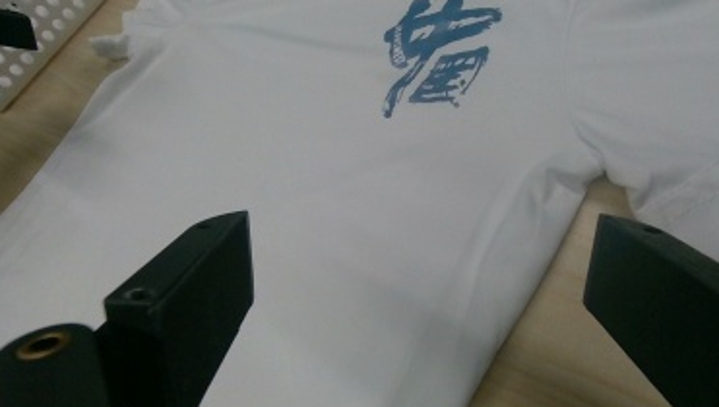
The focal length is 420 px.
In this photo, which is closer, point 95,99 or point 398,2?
point 398,2

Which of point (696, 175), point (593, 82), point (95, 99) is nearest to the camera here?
point (696, 175)

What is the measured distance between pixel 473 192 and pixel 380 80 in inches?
3.28

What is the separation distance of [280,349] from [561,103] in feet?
0.494

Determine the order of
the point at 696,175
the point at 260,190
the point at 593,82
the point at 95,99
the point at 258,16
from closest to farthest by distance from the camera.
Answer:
the point at 696,175 < the point at 593,82 < the point at 260,190 < the point at 258,16 < the point at 95,99

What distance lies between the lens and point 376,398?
0.147 meters

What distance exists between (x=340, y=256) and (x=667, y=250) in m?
0.125

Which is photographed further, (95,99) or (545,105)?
(95,99)

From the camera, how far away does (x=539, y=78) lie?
175 mm

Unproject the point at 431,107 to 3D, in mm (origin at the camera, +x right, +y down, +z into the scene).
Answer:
(33, -44, 193)

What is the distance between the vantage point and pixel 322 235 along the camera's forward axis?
7.38 inches

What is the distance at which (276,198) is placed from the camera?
0.209 metres

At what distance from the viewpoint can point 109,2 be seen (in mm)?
426

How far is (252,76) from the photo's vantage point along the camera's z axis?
0.263m

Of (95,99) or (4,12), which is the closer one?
(4,12)

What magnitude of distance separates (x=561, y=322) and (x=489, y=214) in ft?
0.150

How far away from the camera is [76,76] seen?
377mm

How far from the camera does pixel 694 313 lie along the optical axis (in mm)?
65

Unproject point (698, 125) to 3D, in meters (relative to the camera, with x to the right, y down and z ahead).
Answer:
(0.117, -0.027, 0.139)

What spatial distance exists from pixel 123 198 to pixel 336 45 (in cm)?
16.0

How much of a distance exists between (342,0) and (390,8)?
0.039m

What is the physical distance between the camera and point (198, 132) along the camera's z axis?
26.1 centimetres

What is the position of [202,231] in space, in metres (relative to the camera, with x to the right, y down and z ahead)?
(-0.031, 0.006, 0.086)
